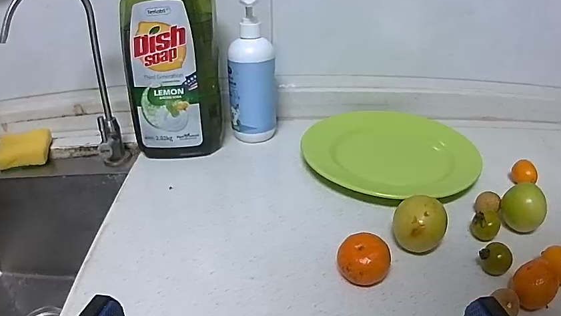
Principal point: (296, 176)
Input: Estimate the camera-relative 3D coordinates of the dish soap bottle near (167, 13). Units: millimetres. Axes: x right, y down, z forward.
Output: -137, -182, 401
